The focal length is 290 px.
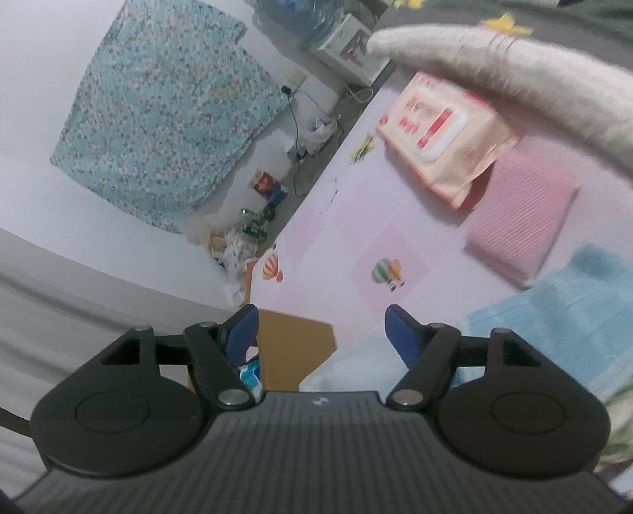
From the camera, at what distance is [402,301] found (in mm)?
315

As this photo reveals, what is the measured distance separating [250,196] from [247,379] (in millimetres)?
1593

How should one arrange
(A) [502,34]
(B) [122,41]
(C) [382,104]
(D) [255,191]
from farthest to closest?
(D) [255,191] → (B) [122,41] → (C) [382,104] → (A) [502,34]

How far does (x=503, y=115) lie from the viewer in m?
0.243

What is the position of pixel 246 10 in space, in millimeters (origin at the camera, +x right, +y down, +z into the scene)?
(-404, -1269, 1168)

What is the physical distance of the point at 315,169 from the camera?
62.27 inches

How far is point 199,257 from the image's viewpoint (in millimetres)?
1873

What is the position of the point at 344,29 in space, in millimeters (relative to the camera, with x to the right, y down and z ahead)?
(113, -1063, 1159)

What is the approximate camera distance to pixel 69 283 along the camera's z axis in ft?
3.982

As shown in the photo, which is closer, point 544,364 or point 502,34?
point 544,364

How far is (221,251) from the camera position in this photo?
6.140 ft

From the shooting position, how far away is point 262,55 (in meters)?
1.363

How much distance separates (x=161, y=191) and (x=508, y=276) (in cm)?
196.0

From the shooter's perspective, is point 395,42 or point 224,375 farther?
point 395,42

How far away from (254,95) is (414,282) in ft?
5.115

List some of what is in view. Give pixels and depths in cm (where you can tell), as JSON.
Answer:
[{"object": "rolled white fabric", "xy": [495, 75], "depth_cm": 20.5}, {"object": "pink mat", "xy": [356, 221], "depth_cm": 41.9}, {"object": "pink folded cloth", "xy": [522, 225], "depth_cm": 21.2}, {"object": "red-and-cream wipes pack", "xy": [442, 142], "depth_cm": 26.2}, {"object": "blue towel", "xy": [554, 316]}]

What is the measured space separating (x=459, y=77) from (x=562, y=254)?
0.211m

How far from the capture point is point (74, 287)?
1239 millimetres
